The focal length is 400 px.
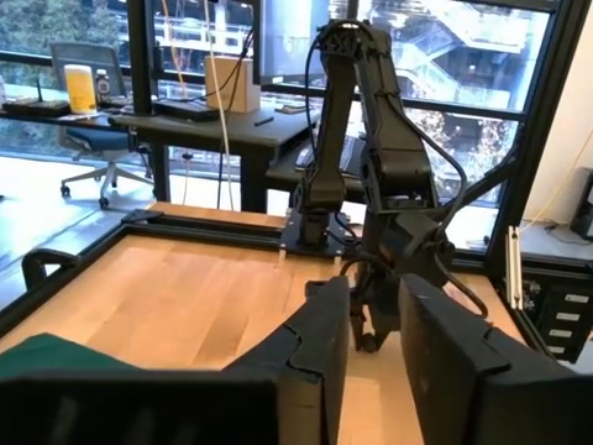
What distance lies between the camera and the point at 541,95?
63.3cm

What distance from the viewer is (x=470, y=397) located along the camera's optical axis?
0.189 feet

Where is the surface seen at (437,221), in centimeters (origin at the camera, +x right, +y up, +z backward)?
(16.3, 0.1, -44.6)

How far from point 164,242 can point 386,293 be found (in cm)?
49.2

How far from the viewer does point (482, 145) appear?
3.240 metres

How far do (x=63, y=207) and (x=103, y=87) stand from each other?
42.10 inches

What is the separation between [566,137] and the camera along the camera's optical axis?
291.0 centimetres

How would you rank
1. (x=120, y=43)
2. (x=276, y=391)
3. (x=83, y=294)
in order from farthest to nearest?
(x=120, y=43) → (x=83, y=294) → (x=276, y=391)

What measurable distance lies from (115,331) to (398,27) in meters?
3.142

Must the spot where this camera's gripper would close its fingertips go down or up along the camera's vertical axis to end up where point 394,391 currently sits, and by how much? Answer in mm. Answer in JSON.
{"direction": "down", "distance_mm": 193}

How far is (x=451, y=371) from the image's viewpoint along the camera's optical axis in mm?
65

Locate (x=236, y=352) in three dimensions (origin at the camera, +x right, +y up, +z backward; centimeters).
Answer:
(-7.8, -17.3, -53.9)

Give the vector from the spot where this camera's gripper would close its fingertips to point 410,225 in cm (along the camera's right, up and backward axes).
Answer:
(9.9, 1.7, -30.7)

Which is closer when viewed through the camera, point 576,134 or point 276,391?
point 276,391

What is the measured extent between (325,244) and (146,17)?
0.798 m

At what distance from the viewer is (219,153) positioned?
3.658 ft

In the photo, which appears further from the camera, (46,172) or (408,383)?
(46,172)

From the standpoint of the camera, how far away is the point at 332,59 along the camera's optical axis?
1.895 ft

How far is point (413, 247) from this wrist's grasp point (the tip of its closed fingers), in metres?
0.307

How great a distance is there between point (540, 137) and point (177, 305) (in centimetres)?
65.9

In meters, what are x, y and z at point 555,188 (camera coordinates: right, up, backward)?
(2.123, 0.280, -3.061)

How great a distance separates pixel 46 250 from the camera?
0.675 metres

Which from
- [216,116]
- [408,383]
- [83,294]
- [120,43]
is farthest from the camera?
[120,43]

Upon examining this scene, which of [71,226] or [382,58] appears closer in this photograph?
[382,58]

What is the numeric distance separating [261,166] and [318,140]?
44.4cm

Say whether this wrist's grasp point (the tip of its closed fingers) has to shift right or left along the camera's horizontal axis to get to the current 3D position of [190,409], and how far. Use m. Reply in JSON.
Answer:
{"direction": "left", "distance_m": 0.031}

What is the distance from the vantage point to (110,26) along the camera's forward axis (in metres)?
3.271
